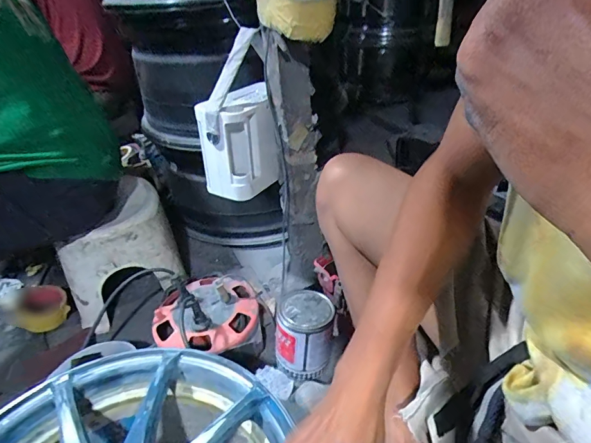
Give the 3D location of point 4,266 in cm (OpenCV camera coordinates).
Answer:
(-68.4, 10.5, 92.2)

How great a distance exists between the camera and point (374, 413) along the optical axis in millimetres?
344

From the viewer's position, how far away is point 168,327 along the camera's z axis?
742mm

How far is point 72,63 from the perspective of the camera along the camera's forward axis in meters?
1.097

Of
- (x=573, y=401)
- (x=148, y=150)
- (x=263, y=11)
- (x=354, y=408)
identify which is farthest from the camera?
(x=148, y=150)

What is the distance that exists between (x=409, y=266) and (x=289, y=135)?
0.361 m

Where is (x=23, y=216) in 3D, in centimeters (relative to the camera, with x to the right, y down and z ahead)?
(-43.2, -0.8, 62.3)

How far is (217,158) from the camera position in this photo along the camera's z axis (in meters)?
0.674

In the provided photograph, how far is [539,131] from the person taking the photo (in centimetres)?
10.0

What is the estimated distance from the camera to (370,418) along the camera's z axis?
0.342 m

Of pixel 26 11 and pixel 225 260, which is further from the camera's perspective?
pixel 225 260

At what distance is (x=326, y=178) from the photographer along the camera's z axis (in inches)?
21.84

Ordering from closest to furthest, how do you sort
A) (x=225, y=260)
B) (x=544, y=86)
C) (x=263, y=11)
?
(x=544, y=86), (x=263, y=11), (x=225, y=260)

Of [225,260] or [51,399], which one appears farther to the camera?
[225,260]

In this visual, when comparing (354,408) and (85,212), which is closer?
(354,408)

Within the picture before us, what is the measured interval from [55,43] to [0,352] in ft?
2.245

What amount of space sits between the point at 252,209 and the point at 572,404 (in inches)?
32.12

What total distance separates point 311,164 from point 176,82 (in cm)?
36.0

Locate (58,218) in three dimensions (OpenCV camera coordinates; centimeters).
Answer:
(-40.4, -0.5, 66.9)

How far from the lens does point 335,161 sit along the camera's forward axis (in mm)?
553

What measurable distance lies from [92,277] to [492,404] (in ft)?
2.303

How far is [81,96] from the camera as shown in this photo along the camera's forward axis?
122.5cm

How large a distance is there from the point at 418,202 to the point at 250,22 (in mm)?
566
